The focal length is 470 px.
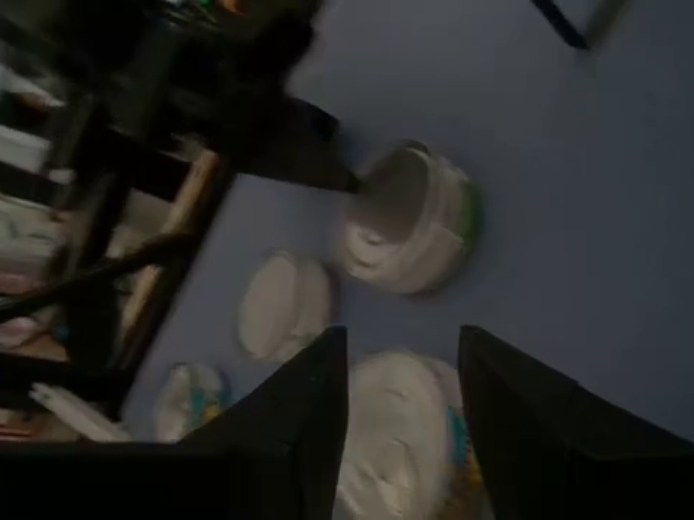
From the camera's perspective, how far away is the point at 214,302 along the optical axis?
491 mm

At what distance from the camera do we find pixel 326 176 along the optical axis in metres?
0.312

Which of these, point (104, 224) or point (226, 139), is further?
point (104, 224)

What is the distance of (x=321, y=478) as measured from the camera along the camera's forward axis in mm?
73

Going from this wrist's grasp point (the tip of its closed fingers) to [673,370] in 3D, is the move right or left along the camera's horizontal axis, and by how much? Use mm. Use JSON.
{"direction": "right", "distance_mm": 104}

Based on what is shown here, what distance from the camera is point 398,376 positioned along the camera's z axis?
0.721 ft

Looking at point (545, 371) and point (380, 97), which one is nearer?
point (545, 371)

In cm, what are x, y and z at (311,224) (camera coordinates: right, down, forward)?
(-2.9, -2.9, 38.7)

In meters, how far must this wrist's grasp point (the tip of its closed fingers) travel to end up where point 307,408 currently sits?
0.046

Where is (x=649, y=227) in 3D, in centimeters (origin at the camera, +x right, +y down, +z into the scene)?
(12.2, -1.3, 18.4)

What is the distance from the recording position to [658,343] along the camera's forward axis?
17.0cm

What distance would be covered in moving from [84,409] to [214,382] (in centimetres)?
25.6

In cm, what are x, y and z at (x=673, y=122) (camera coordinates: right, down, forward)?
(13.6, -5.7, 19.0)

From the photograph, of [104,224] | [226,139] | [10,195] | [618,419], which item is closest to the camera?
[618,419]

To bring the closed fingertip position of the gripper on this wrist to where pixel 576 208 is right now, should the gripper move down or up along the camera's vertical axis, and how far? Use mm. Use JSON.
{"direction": "up", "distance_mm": 43}

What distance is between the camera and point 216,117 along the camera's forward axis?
0.279 metres

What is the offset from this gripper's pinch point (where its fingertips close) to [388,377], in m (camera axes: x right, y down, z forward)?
(0.007, 0.037, 0.115)

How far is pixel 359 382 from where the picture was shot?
0.779ft

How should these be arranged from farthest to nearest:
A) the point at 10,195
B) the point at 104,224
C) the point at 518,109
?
the point at 10,195, the point at 104,224, the point at 518,109

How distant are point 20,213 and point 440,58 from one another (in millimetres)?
4527

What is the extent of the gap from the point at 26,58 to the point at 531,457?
15.80 inches

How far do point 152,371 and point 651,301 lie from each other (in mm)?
535

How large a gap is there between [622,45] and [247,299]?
0.934 ft

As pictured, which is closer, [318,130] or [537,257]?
[537,257]

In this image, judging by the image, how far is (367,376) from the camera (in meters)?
0.234

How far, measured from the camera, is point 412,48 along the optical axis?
0.353 meters

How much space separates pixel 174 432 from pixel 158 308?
0.751 feet
